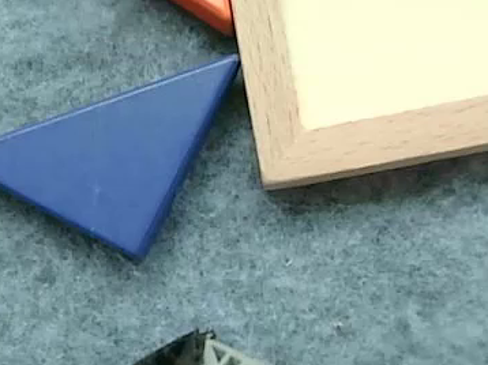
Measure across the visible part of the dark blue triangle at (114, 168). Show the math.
Actual size ≈ 3.3 cm
Endpoints: (93, 105), (144, 254)
Size in the image = √((144 − 93)² + (254 − 105)²) = 157 px
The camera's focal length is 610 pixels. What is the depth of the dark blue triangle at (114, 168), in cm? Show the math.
Distance = focal length × actual size ÷ size in the image = 610 × 3.3 ÷ 157 = 12.8 cm
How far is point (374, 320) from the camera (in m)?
0.131
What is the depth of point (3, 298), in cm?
13.9
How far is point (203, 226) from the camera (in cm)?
13.6
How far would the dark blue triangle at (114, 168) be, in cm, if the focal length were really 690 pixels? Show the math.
Distance = focal length × actual size ÷ size in the image = 690 × 3.3 ÷ 157 = 14.5 cm
